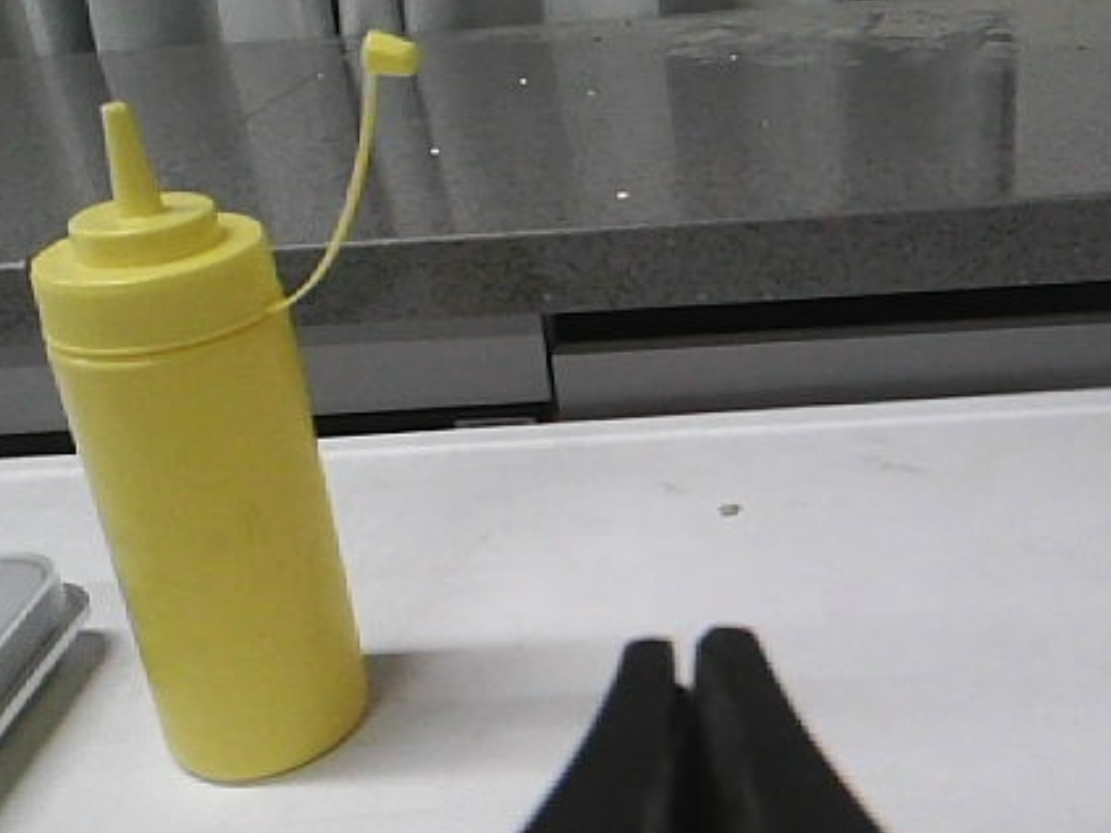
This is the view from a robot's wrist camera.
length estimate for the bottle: 0.199 m
